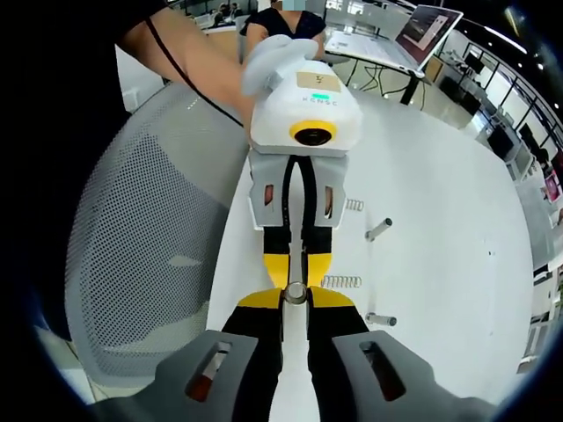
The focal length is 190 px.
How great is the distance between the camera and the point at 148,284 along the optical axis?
15.7cm

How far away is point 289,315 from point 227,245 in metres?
0.124

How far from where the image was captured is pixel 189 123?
0.215 m

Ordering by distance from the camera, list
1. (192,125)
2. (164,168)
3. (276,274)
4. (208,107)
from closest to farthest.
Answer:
(276,274), (164,168), (192,125), (208,107)

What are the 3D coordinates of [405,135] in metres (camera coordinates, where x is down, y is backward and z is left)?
(-0.182, -0.379, -0.291)

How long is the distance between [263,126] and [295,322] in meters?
0.215

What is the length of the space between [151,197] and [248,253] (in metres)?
0.144

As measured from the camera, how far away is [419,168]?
1.085 feet

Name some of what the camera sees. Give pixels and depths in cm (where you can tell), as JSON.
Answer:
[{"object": "mesh chair", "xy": [149, 228]}, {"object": "laptop", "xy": [421, 26]}, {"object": "spring end-on", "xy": [294, 292], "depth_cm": 11.8}]

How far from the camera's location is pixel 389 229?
0.865 feet

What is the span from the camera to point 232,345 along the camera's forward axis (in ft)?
0.162

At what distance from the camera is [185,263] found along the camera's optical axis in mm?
215

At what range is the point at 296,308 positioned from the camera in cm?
20.9

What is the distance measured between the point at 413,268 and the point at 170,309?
0.352 metres

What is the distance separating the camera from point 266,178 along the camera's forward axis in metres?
0.146

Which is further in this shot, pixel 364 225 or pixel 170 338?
pixel 364 225

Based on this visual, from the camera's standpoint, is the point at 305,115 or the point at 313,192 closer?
the point at 305,115

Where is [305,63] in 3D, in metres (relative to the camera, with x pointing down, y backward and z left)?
(-0.086, -0.086, -0.010)
